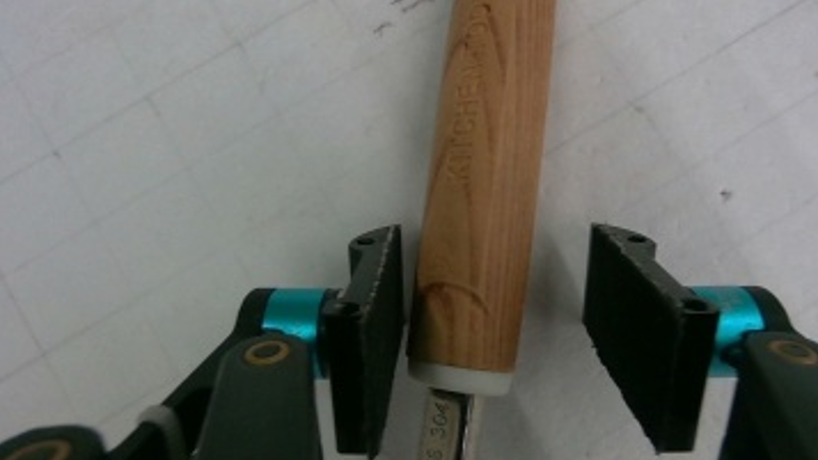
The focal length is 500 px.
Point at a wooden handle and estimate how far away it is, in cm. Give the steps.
Location: (482, 188)
Edge pixels: (434, 162), (537, 174)
Span in the image = √((537 - 434)² + (174 - 162)²) = 104 px
Physical span ≈ 1.9 cm
Depth = focal length · physical span / span in the image = 500 · 1.9 / 104 = 9.1 cm
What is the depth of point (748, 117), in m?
0.109
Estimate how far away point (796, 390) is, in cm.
5.8
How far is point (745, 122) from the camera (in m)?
0.108
